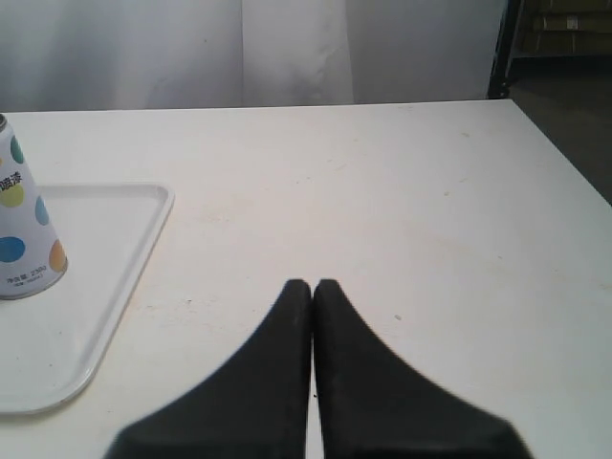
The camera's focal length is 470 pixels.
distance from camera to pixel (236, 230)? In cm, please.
44.8 cm.

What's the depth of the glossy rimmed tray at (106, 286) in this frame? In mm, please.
382 mm.

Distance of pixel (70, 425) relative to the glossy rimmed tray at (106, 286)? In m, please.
0.120 m.

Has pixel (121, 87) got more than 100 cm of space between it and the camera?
No.

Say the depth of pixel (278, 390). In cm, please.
6.7 cm.

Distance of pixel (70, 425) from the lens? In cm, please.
28.5 cm.

